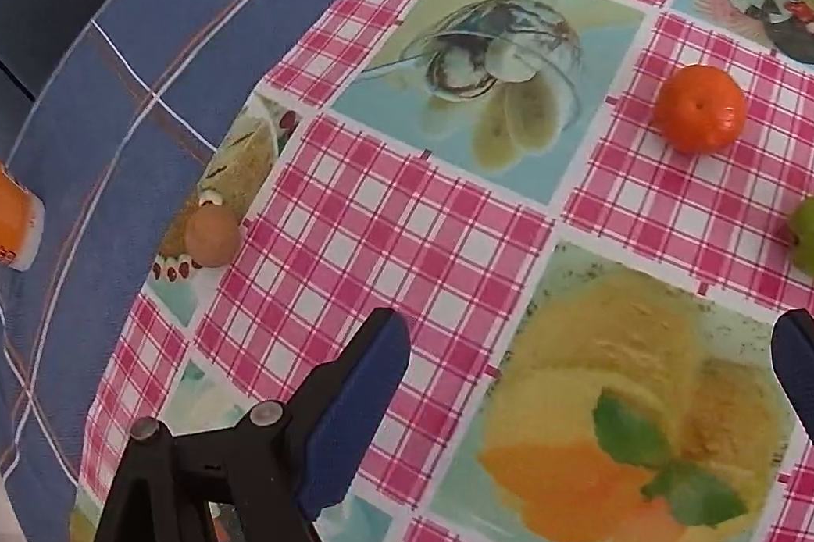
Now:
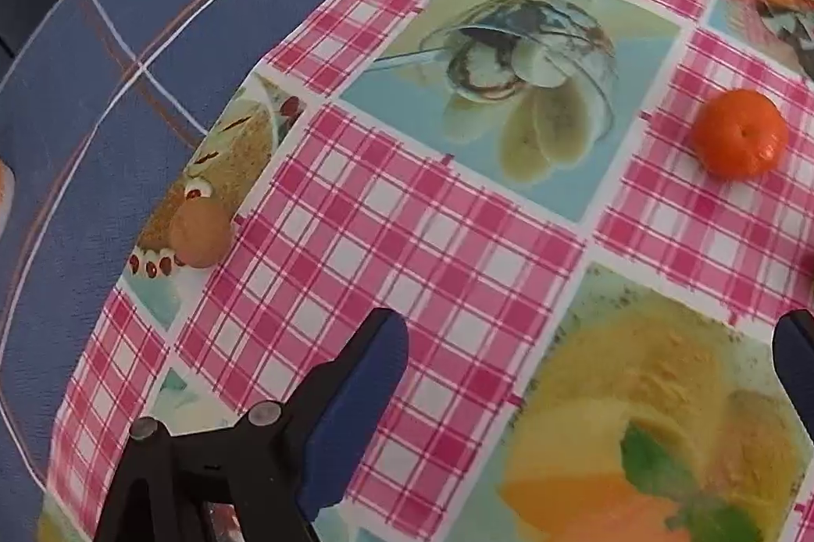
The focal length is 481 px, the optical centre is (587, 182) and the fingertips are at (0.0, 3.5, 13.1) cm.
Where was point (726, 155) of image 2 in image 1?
[685, 129]
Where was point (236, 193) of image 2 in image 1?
[244, 200]
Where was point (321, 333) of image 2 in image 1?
[319, 317]
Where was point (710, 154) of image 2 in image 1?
[672, 130]
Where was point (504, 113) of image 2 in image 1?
[477, 109]
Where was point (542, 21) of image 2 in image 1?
[512, 21]
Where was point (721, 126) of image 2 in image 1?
[677, 103]
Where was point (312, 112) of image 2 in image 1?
[306, 122]
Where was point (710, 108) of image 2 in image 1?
[669, 87]
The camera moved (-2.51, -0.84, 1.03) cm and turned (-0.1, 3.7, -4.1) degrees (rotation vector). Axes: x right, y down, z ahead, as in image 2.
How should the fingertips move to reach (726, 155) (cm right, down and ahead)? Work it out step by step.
Same point in image 1: (685, 129)
Lens distortion: small
Without the rotation = (685, 129) rotated by (0.1, -3.7, 4.1) degrees = (657, 135)
Shift in x = 657 - 726 = -69 px
Pixels from centre = 657 - 587 = 70 px
Depth = (focal length * move right - pixels from centre * move ahead) / shift = (481 * (-2.51) - 70 * 1.03) / (-69) = (-1207.31 - 72.1) / (-69) = -1279.41 / (-69) = 18.5 cm
Right of the camera = (x - centre x) * depth / focal length = (726 - 587) * 18.5 / 481 = 5.3 cm
Down from the camera = (y - centre y) * depth / focal length = (155 - 182) * 18.5 / 481 = -1.0 cm
Offset = (right, down, depth) - fingertips = (5.3, -1.0, 18.5) - (0.0, 3.5, 13.1) = (5.3, -4.5, 5.4) cm
Between the fingers? no
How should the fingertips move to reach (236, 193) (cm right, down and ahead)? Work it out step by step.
Same point in image 1: (244, 200)
Lens distortion: too large to triangulate
Depth by eye ~ 15.8 cm
Right of the camera ~ -14.3 cm
Down from the camera ~ 0.5 cm
Offset = (right, down, depth) - fingertips = (-14.3, 0.5, 15.8) - (0.0, 3.5, 13.1) = (-14.3, -3.0, 2.7) cm
Between the fingers? no
